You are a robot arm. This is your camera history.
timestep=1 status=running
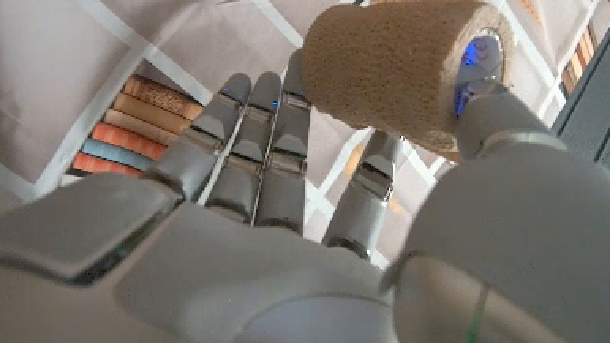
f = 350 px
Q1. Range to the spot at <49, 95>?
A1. approx. 38.4 centimeters

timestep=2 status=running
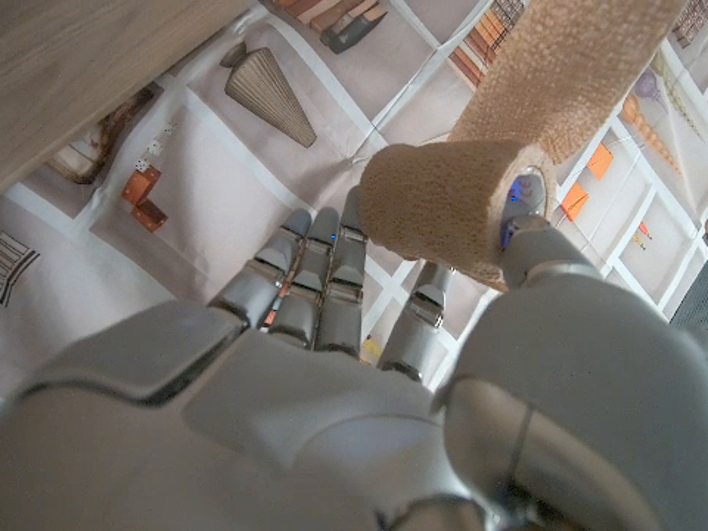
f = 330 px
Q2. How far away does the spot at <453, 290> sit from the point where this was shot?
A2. approx. 48.0 centimeters

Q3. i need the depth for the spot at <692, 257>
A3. approx. 62.8 centimeters

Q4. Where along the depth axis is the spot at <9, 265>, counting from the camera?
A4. approx. 36.4 centimeters

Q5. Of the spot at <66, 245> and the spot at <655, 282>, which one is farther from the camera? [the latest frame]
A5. the spot at <655, 282>

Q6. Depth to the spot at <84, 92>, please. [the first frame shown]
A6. approx. 40.1 centimeters

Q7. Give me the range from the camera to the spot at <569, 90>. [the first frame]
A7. approx. 74.7 centimeters

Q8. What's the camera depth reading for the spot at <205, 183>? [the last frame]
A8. approx. 41.5 centimeters

